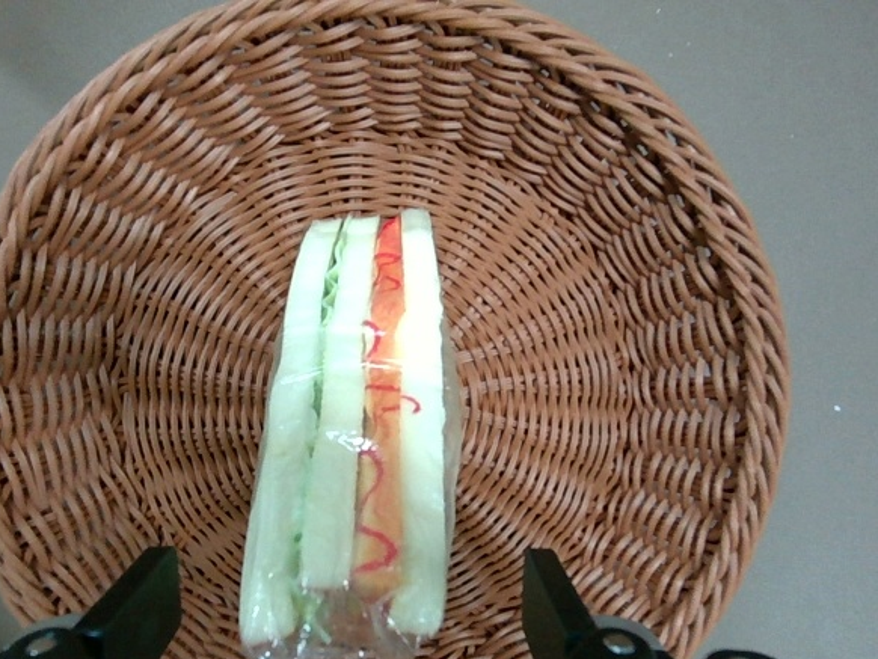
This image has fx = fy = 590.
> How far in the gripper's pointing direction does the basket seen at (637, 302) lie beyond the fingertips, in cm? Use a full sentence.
Projected onto the approach axis, the distance from the fingertips to the basket seen at (637, 302) comes to 8.7 cm.
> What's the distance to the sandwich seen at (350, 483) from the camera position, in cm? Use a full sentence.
From where the picture was taken, the sandwich seen at (350, 483) is about 14.9 cm away.
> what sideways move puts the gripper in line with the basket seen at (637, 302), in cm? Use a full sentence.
With respect to the gripper tips, the lateral displacement of the basket seen at (637, 302) is 11.0 cm to the right.
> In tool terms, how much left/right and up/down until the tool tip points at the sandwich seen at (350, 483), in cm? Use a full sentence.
For the TCP to aim directly at the sandwich seen at (350, 483), the required in-plane correction is 0.0 cm to the left and 2.6 cm up.
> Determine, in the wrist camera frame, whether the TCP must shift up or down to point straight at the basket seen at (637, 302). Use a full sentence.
Seen from the hand camera, aiming at the basket seen at (637, 302) calls for a shift up.
